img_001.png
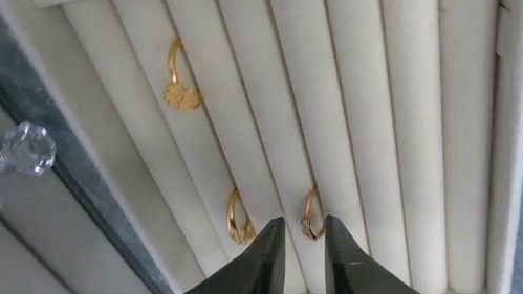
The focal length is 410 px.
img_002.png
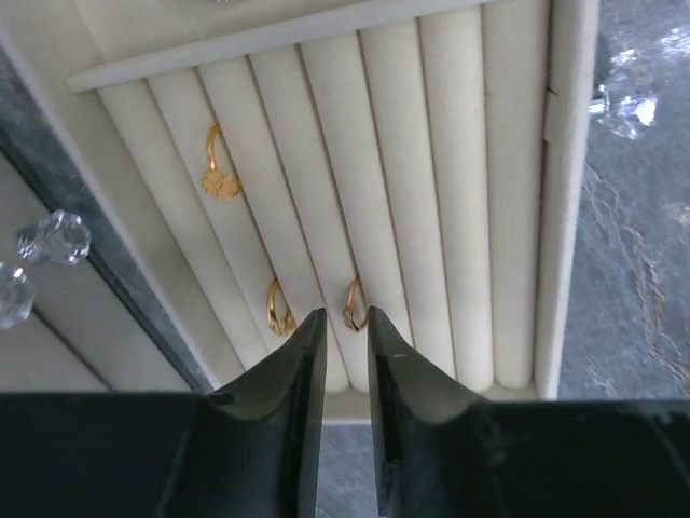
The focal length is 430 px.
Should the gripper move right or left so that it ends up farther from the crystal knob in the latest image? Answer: right
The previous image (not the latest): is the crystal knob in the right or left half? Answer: left
